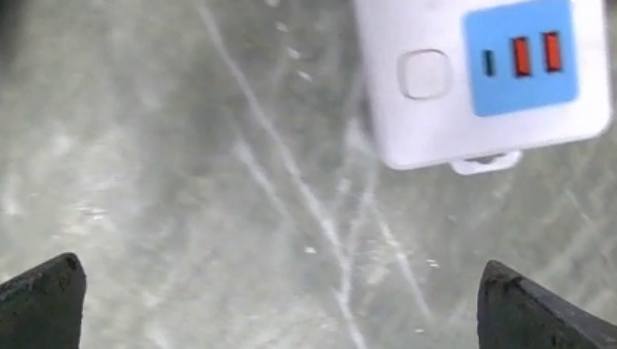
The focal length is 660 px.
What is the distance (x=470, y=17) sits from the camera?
0.699 ft

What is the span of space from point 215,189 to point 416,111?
0.082 m

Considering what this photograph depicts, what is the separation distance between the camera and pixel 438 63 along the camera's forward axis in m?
0.217

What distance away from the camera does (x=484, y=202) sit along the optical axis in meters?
0.263

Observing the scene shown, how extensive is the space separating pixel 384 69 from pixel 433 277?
9.4cm

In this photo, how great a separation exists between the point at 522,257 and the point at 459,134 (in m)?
0.076

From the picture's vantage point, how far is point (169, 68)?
241 mm

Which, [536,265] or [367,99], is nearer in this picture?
[367,99]

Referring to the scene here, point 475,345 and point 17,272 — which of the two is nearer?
point 17,272

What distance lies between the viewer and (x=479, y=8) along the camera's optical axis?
8.39 inches

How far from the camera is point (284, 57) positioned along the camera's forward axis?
0.799 ft

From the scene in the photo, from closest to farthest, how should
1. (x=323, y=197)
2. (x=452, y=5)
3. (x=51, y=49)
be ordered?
(x=452, y=5) → (x=51, y=49) → (x=323, y=197)

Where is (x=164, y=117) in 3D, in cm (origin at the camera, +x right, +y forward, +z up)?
(-5.3, 24.4, 2.1)

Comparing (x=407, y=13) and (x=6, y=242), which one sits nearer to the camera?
(x=407, y=13)

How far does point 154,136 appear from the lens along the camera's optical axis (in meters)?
0.245

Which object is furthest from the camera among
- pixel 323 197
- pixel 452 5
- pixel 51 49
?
pixel 323 197

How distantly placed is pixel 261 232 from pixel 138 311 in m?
0.058

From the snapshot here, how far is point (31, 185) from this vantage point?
0.803 feet

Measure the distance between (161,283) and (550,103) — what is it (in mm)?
157

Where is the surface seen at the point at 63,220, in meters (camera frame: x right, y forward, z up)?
(-0.092, 0.249, -0.017)

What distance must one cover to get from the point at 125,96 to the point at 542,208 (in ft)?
0.551

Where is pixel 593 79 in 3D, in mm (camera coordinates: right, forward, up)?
(93, 217, 31)

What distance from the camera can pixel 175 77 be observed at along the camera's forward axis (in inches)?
9.51
